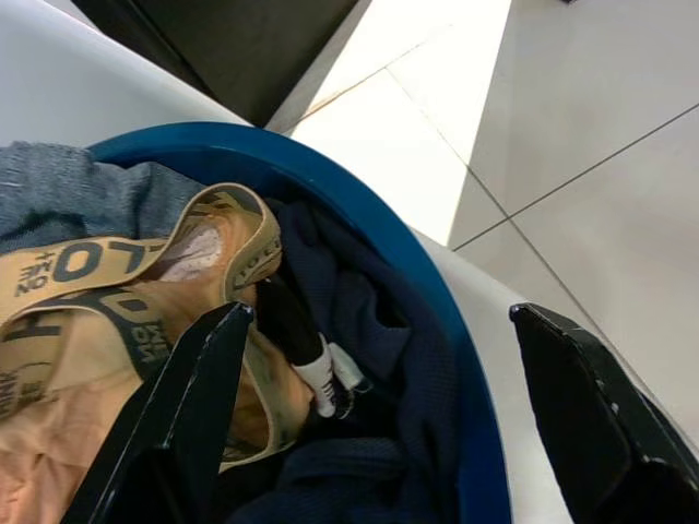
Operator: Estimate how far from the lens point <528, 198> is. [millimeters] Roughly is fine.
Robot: approximately 828 mm
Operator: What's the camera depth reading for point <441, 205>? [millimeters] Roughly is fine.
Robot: approximately 867 mm
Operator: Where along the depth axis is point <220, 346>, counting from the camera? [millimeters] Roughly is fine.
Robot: approximately 92 mm
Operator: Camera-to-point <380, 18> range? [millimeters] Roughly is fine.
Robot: approximately 1088 mm
